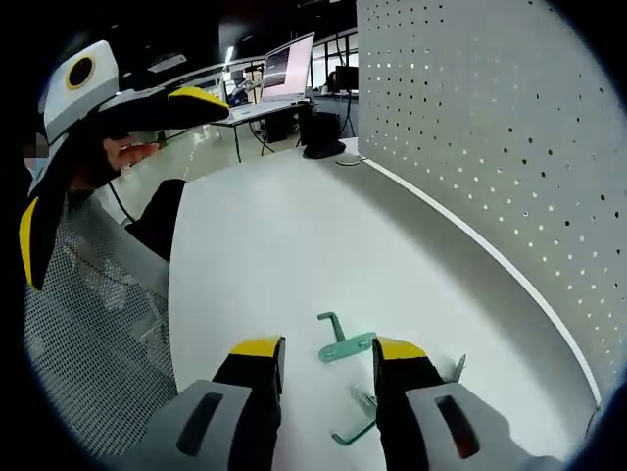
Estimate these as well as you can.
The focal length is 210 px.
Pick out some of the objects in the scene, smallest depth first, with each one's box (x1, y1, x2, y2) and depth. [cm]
green metal hook: [317, 312, 376, 363], 13.1 cm
white desk: [169, 149, 595, 471], 24.1 cm
white desk: [212, 101, 311, 163], 47.8 cm
laptop: [231, 32, 314, 119], 52.0 cm

